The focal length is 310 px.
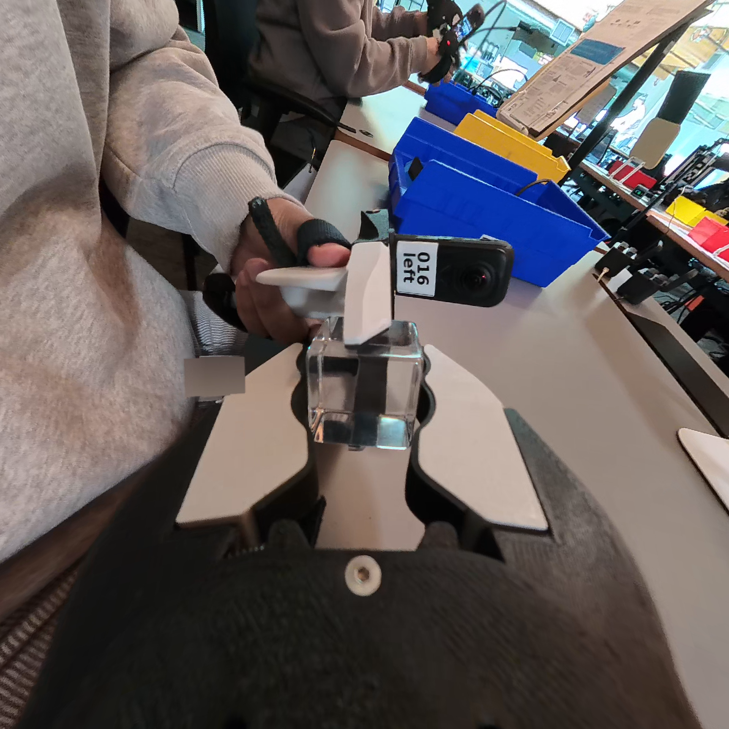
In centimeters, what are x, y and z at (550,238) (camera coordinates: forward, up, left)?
(42.2, 17.4, -25.7)

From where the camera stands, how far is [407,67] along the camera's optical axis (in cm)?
78.9

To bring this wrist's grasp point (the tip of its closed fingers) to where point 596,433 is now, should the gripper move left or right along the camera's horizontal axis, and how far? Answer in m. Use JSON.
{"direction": "right", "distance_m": 0.235}

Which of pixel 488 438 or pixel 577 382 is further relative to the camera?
pixel 577 382

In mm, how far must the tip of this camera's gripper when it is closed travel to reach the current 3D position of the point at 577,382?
329

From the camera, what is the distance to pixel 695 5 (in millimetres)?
791

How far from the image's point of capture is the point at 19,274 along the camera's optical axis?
0.158m

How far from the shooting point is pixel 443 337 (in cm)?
32.3

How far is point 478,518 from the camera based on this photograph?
6.4cm

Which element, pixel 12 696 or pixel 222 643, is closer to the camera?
pixel 222 643

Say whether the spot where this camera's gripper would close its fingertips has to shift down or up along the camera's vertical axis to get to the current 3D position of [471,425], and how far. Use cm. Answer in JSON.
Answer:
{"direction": "down", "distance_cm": 2.4}

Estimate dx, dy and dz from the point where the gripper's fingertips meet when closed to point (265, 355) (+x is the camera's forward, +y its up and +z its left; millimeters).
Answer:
(86, 0, 74)

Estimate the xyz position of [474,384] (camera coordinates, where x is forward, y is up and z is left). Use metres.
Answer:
(0.104, -0.007, -0.037)

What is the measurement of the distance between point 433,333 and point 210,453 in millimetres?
274

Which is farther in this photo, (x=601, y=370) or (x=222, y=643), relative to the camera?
(x=601, y=370)

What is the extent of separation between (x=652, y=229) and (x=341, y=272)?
2.553 meters

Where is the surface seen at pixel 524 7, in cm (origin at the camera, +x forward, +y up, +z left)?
(424.1, 494.6, -222.4)

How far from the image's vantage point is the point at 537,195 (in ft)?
1.871

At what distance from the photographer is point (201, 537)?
5.9 centimetres

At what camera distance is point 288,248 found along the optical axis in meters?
0.158

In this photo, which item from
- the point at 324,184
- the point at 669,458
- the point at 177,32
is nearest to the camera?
the point at 177,32

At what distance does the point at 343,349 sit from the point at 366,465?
0.414 feet

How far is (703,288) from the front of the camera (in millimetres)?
1514

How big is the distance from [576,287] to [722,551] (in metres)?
0.426

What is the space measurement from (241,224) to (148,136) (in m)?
0.106

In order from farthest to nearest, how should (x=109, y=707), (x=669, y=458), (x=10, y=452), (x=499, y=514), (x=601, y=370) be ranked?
(x=601, y=370) > (x=669, y=458) > (x=10, y=452) > (x=499, y=514) > (x=109, y=707)

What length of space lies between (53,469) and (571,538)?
0.200 meters
